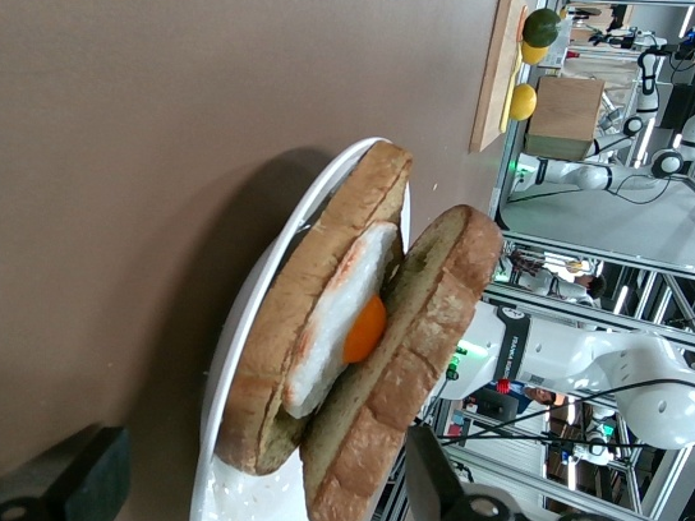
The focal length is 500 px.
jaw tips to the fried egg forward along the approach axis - 4 centimeters
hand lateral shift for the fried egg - Right by 3 centimeters
